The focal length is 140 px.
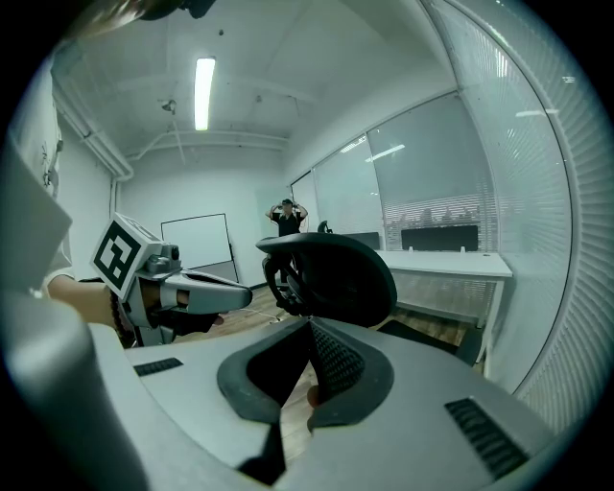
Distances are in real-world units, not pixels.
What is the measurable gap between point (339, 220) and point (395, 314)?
1.65 meters

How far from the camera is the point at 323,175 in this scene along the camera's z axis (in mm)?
2435

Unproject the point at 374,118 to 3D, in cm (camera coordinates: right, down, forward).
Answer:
(85.9, -167.1, 143.7)

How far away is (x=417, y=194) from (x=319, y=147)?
1.90 metres

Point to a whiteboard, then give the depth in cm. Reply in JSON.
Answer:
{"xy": [197, 239], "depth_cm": 225.5}

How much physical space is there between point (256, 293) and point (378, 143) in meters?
3.38

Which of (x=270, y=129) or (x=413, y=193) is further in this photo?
(x=270, y=129)

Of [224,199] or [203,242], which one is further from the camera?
[224,199]

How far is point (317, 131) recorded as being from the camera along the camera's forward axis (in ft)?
7.55

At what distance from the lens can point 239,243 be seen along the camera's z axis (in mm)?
2995

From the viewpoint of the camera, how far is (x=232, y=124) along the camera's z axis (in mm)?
2235

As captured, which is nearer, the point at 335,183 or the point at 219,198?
the point at 335,183

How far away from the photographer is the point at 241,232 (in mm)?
3017

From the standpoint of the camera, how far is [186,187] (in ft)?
7.84

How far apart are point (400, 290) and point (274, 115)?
3804 mm

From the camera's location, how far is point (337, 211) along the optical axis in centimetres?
236.1

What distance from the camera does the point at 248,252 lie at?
309.9 cm

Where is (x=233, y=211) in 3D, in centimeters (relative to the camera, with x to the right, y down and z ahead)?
(-165.7, -75.1, 292.4)
